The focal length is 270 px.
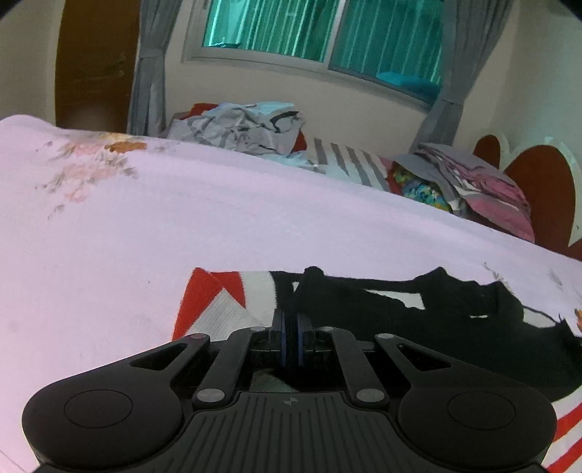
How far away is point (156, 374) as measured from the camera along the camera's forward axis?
2.57 inches

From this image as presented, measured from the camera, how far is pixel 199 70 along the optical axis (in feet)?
4.330

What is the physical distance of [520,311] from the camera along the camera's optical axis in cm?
22.1

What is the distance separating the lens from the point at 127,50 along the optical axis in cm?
114.5

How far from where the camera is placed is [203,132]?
954 millimetres

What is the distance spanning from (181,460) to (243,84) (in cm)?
173.3

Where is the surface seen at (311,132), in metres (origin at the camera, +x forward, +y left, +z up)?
(1.561, -0.112, 0.735)

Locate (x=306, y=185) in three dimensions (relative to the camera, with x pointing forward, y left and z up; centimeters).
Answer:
(32.4, -1.6, 8.1)

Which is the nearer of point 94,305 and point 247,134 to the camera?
point 94,305

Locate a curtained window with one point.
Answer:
(320, 32)

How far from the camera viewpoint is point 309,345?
0.101m

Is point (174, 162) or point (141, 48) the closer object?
point (174, 162)

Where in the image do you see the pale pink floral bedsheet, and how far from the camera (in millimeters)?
(181, 218), 224 millimeters

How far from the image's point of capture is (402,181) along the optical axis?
1177mm

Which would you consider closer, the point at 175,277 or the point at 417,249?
the point at 175,277

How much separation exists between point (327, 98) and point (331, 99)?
26 mm

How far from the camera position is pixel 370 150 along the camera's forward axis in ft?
5.336

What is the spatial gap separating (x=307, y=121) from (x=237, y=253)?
5.041ft

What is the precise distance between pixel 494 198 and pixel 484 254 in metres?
0.714
